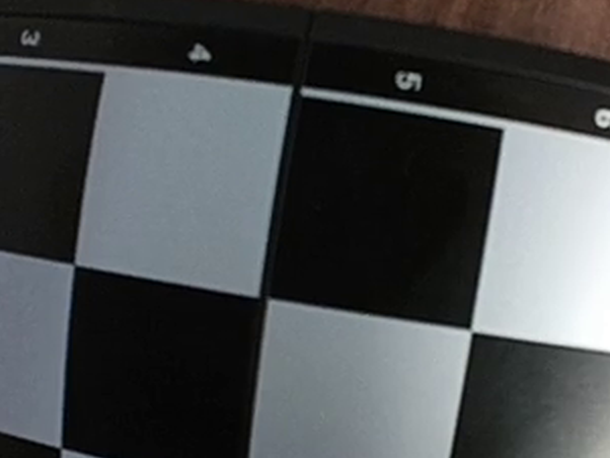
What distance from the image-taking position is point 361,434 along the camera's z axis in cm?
10.3

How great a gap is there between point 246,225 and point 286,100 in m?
0.020

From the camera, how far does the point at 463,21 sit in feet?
0.382

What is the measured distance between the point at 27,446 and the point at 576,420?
93 millimetres

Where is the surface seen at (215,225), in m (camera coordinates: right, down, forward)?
(-0.014, -0.001, 0.106)

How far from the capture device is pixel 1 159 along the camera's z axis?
0.362 ft

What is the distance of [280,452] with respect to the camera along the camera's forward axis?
105mm

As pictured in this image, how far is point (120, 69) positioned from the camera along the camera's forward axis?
108mm

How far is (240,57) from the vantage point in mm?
105

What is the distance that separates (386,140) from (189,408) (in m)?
0.052

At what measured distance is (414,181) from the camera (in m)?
0.102

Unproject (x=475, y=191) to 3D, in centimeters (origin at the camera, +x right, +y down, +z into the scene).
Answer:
(2.6, -0.6, 10.1)

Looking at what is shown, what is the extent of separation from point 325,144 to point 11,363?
0.065 m

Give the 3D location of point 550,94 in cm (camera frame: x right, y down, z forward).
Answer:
(3.7, -2.1, 9.9)

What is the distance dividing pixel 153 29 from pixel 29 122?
0.026 metres

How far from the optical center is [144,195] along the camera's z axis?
0.351 ft

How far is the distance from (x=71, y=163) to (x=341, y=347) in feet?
0.174

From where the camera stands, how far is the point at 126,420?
108mm
